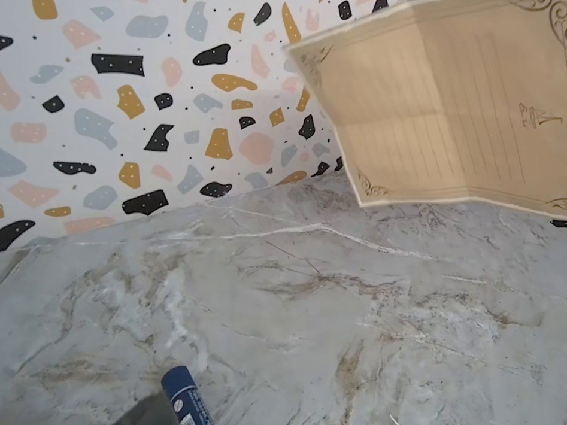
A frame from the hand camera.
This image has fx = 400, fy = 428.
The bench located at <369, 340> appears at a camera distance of 48.3 centimeters.
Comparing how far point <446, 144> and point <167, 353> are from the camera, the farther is point <167, 353>.
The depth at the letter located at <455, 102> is 28.9 centimeters.
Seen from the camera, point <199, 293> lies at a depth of 53.0 centimeters.
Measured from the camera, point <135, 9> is 49.3 centimeters away.
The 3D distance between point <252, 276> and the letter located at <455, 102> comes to 34.9 centimeters.
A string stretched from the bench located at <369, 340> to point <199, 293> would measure 21.4 centimeters.
